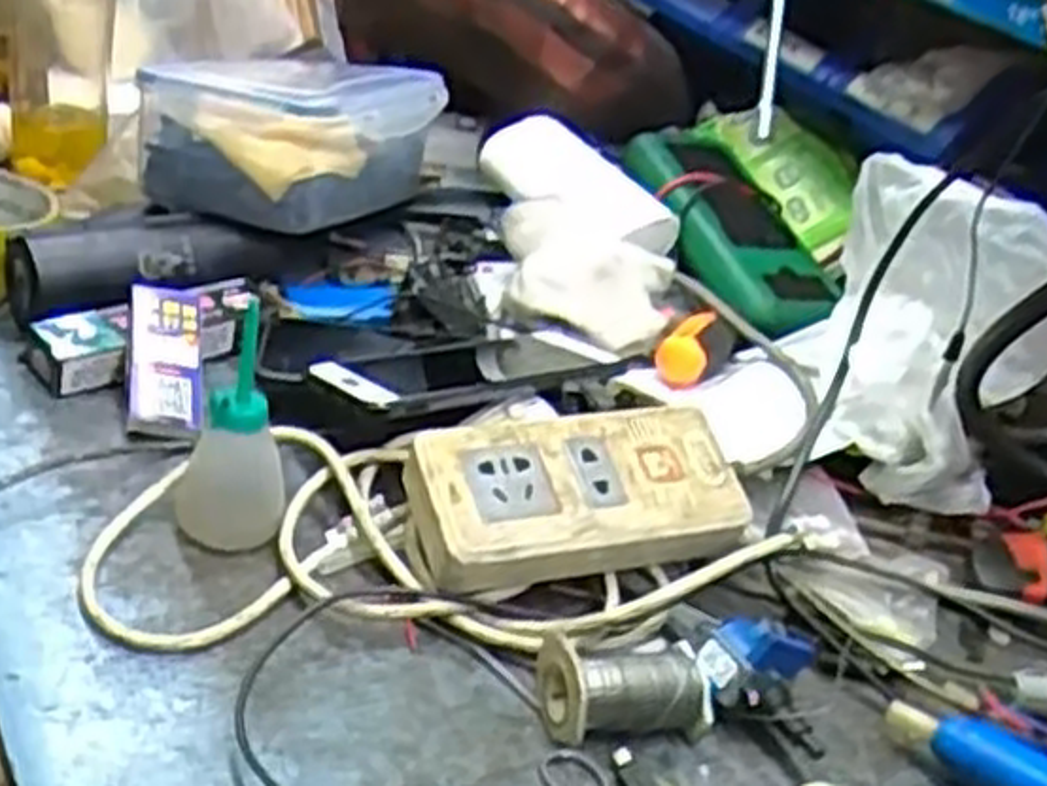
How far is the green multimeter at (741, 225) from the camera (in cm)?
86.8
